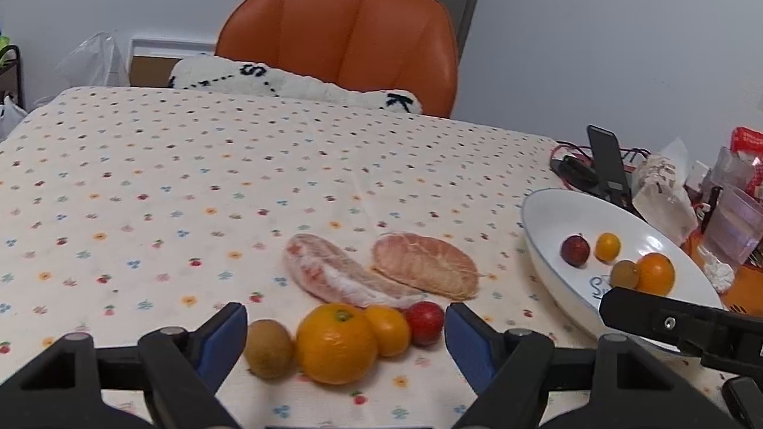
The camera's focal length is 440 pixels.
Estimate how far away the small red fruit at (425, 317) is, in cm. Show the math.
True size ≈ 2.3 cm
Edges: (422, 302), (432, 344)
Size in the image = √((432 - 422)² + (344 - 302)²) = 43 px
Depth = focal length · true size / size in the image = 440 · 2.3 / 43 = 23.5 cm
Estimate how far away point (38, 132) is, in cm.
32.7
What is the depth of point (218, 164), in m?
0.35
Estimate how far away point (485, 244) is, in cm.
33.3
